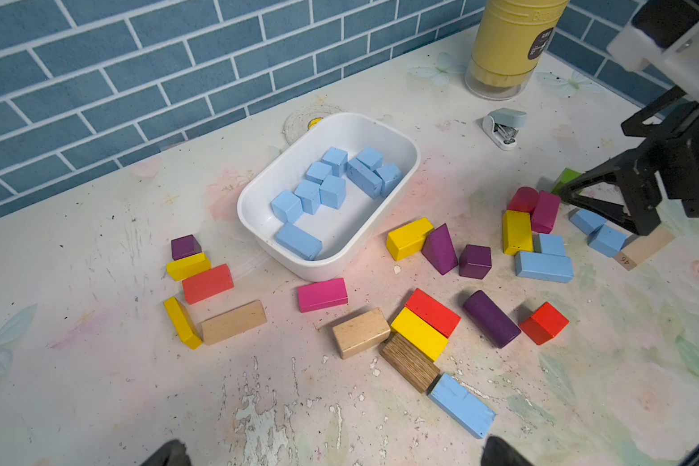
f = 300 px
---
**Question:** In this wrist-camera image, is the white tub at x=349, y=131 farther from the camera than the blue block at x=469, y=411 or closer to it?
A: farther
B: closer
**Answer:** A: farther

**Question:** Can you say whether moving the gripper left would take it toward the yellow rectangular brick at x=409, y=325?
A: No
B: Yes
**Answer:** A: No

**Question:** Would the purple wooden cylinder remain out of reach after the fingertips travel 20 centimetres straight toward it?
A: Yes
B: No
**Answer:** A: Yes

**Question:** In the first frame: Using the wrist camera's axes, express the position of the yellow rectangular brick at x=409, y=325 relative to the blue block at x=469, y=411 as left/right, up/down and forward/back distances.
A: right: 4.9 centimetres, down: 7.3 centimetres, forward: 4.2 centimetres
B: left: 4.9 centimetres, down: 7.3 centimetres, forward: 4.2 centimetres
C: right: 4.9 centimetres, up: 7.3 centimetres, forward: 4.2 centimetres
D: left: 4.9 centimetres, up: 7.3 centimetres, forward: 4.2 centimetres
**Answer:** D: left: 4.9 centimetres, up: 7.3 centimetres, forward: 4.2 centimetres

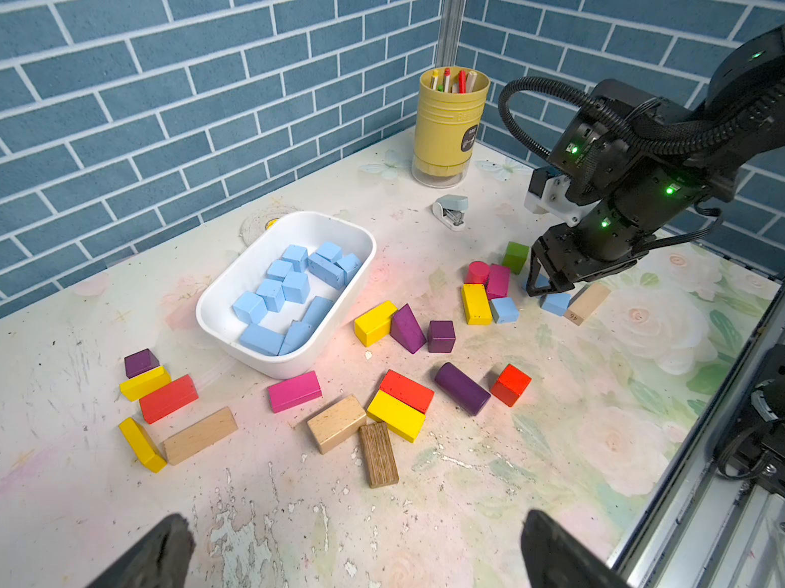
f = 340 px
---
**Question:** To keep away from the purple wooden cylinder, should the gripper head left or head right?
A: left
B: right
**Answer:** A: left

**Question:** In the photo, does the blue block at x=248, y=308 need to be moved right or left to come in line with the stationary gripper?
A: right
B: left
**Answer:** A: right

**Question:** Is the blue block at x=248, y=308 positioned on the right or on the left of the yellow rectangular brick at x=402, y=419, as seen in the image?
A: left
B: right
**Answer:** A: left

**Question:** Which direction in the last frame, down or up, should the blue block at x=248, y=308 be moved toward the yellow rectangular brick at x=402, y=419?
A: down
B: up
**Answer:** A: down

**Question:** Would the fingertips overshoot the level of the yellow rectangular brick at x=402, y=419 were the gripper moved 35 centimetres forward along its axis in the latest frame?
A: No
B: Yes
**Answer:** B: Yes

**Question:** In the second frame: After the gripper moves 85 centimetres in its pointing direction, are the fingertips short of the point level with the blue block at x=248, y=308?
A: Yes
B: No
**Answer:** B: No

